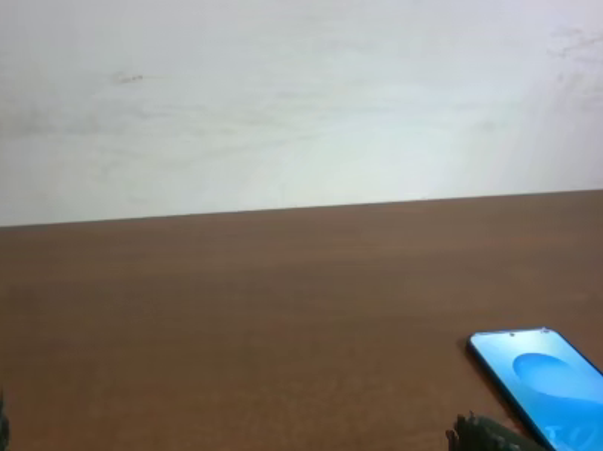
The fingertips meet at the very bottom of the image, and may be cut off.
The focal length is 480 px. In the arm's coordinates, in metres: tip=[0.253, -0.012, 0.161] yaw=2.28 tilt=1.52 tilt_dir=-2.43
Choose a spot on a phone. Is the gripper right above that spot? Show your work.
Phone: at (582, 417)
Going straight down, the gripper lands: below the image
Error right in the image ~ 0.218 m
Error up in the image ~ 0.159 m
Image right, in the arm's axes = (cos(yaw), sin(yaw)) = (cos(2.28), sin(2.28)) = (-0.651, 0.759)
Image up, in the arm's axes = (-sin(yaw), cos(yaw)) = (-0.759, -0.651)
Move = error right * image right + error up * image up = 0.218 * (-0.651, 0.759) + 0.159 * (-0.759, -0.651) = (-0.263, 0.062) m
Goal = tip + move = (0.253, -0.012) + (-0.263, 0.062) = (-0.010, 0.050) m
Distance to move = sqrt((-0.263)**2 + 0.062**2) = 0.270 m
Lined up (within 0.02 m)? 0.270 >= 0.02, so no
